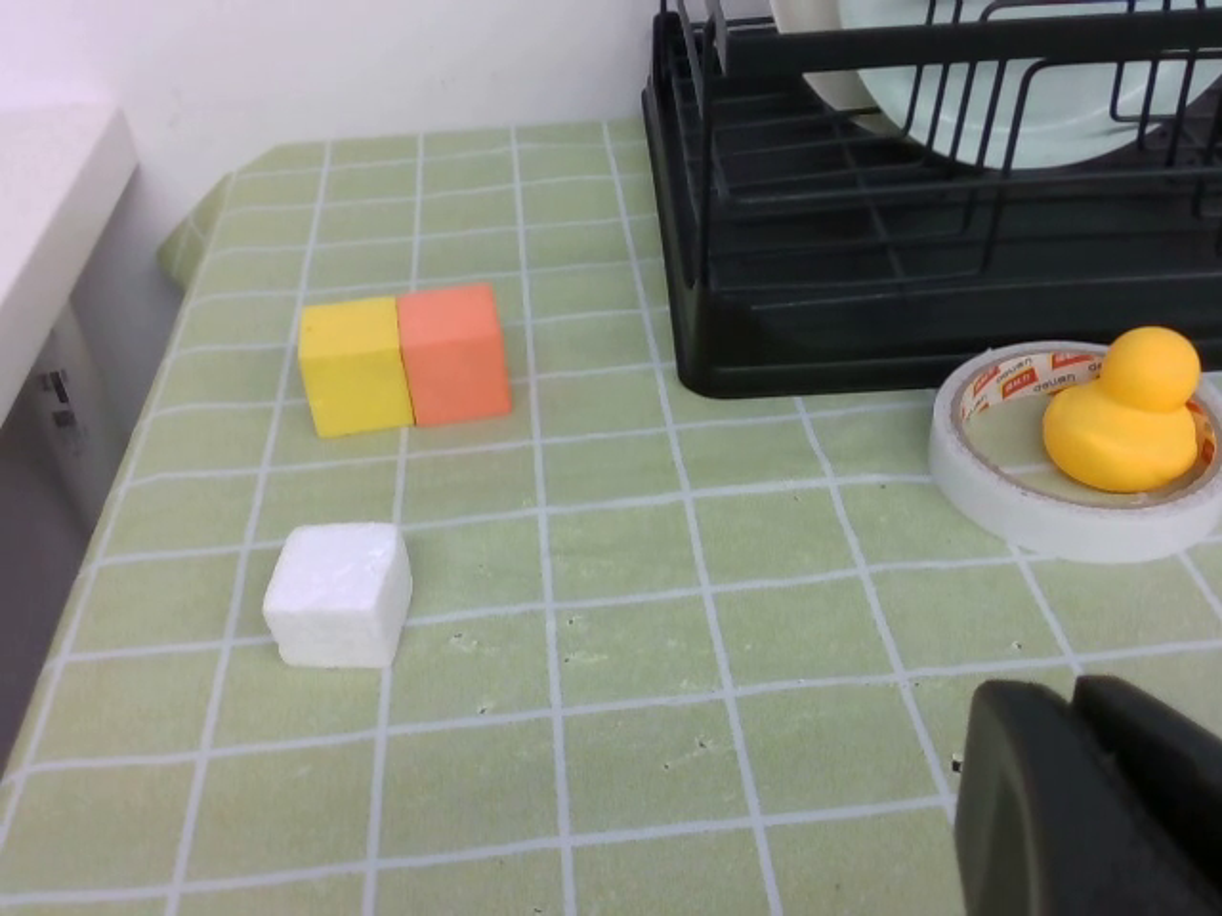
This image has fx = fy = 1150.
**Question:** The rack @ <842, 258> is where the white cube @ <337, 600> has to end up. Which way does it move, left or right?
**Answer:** Right.

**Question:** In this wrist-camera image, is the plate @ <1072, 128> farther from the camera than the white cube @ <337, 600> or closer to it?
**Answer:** Farther.

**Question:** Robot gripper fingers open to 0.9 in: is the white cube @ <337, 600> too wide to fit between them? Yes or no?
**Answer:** Yes.

